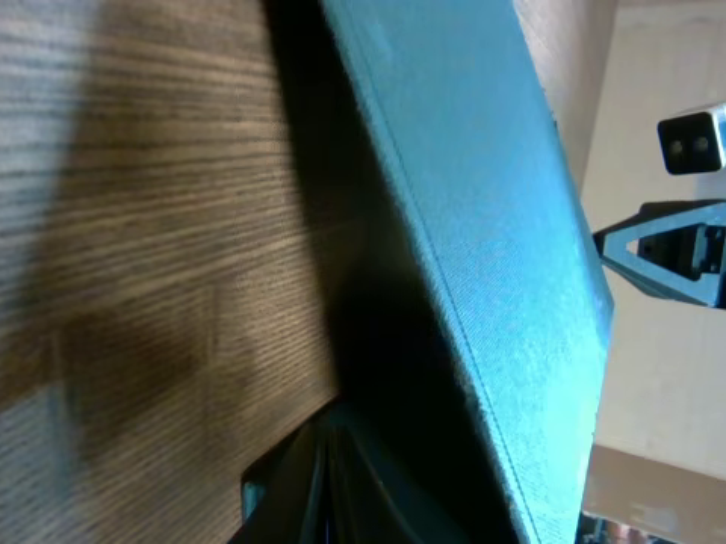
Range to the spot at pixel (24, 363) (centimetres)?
Around 7.7 centimetres
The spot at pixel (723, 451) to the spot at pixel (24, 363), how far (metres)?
Around 1.061 metres
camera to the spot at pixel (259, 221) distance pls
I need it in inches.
Around 4.9 inches
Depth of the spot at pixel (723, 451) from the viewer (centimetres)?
Around 85.8 centimetres
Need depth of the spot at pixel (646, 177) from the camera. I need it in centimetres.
Around 85.2 centimetres
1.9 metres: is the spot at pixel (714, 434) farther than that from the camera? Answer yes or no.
No
